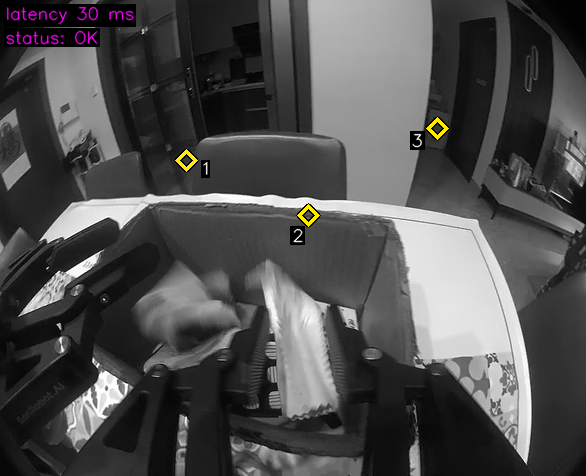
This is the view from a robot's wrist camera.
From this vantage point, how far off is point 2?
Maybe 0.16 meters.

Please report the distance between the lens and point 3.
I'd say 2.31 meters.

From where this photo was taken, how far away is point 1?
Estimated at 1.47 meters.

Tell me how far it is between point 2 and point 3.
Best guess: 3.34 meters.

